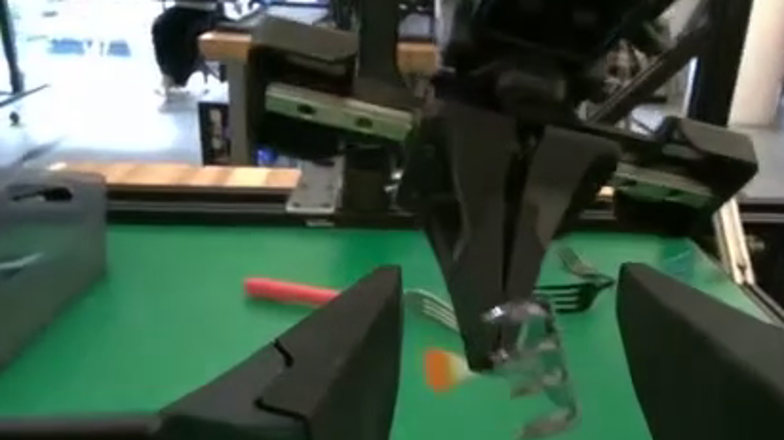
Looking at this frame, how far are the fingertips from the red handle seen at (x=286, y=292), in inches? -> Approx. 17.2 inches.
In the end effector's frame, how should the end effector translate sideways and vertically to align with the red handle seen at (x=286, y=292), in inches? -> Left: 6.0 inches, down: 8.0 inches.
